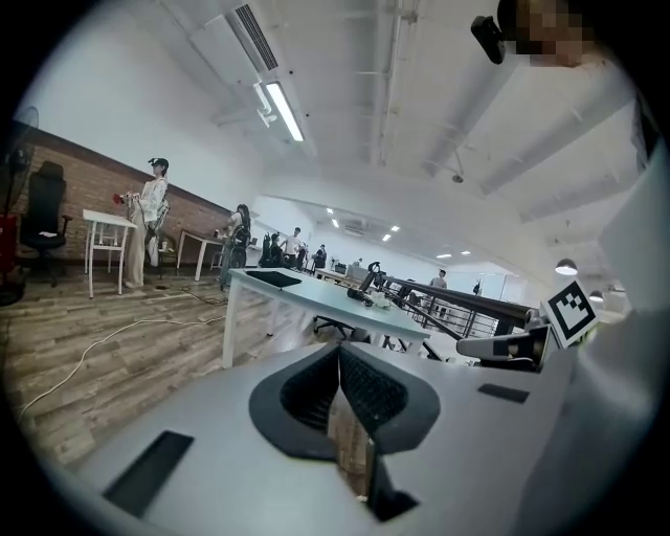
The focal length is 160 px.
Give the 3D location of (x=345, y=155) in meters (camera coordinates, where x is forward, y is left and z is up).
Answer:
(3.226, -0.235, 2.600)

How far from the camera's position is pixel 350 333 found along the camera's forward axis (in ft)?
7.44

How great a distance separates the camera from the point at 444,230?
3.00 meters

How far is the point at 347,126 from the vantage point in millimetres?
2325

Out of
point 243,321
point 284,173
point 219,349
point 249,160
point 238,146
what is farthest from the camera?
point 284,173

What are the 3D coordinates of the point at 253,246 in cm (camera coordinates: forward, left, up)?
(417.4, 233.1, 58.0)

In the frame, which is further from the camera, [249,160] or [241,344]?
[249,160]

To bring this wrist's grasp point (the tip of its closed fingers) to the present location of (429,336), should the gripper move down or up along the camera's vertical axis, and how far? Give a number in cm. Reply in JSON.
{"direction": "down", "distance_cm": 32.0}

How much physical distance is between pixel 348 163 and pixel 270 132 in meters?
1.82

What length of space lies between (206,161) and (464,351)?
3736 mm

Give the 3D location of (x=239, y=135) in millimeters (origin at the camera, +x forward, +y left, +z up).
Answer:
(2424, 2025, 2760)

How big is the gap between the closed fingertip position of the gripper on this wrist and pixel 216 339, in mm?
1591

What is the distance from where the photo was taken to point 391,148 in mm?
2518

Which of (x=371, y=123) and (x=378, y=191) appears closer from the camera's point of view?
(x=371, y=123)

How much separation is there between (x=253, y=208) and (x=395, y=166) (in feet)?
11.87

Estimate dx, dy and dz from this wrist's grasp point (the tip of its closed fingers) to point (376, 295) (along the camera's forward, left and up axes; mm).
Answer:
(1024, -290, -160)

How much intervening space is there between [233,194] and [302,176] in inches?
64.07

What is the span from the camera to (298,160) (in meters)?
3.48

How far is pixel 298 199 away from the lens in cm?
344.8

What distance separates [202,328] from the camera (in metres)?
1.17

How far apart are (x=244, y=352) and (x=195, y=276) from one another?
1.89m

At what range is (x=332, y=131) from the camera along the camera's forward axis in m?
2.52

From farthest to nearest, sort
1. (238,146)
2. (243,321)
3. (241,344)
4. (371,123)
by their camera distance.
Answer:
1. (238,146)
2. (371,123)
3. (243,321)
4. (241,344)

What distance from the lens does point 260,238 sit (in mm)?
4381

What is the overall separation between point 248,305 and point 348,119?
3.47 m

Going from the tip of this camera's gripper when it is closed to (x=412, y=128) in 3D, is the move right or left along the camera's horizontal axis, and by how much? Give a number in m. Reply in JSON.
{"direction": "right", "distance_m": 1.321}

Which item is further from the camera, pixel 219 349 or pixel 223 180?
pixel 223 180
